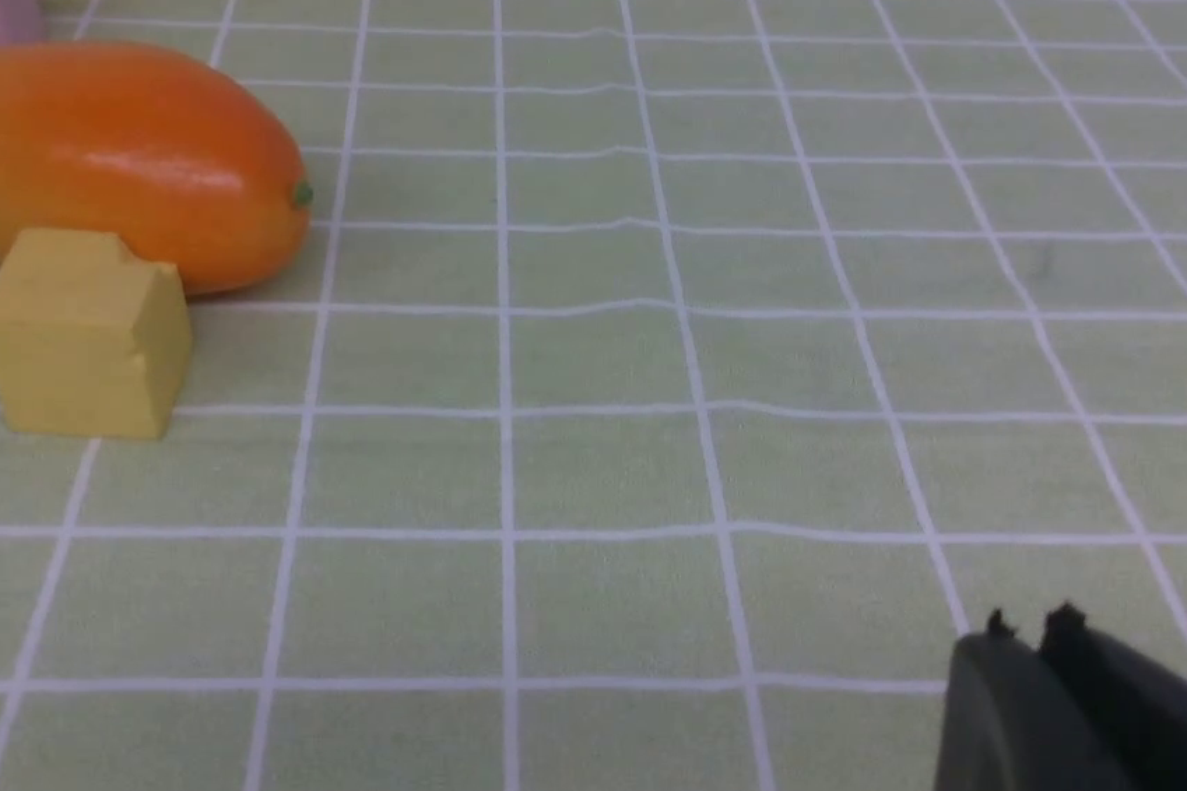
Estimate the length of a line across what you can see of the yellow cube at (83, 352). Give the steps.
Real size ≈ 4.8 cm
Endpoints: (79, 434), (90, 232)
Apparent size = √((90 - 79)² + (434 - 232)²) = 202 px
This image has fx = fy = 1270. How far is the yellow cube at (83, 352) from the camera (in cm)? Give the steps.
Distance = focal length × real size / apparent size = 1270 × 4.8 / 202 = 30.2 cm
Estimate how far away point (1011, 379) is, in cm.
33.2
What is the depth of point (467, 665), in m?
0.263
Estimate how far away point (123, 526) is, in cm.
28.7
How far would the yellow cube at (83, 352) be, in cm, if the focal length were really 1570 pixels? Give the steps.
Distance = focal length × real size / apparent size = 1570 × 4.8 / 202 = 37.3 cm
